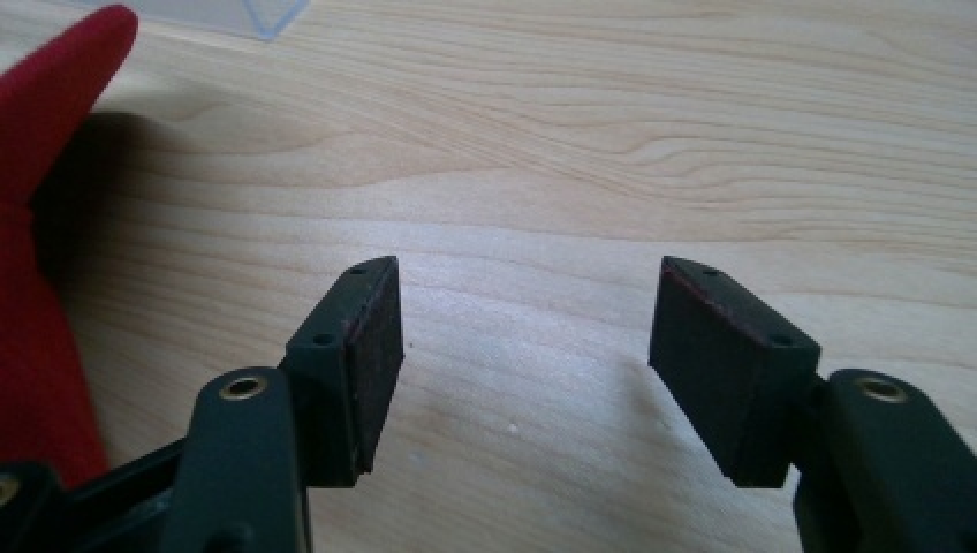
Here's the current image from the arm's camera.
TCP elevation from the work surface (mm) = 18
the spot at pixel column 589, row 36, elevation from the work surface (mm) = 0
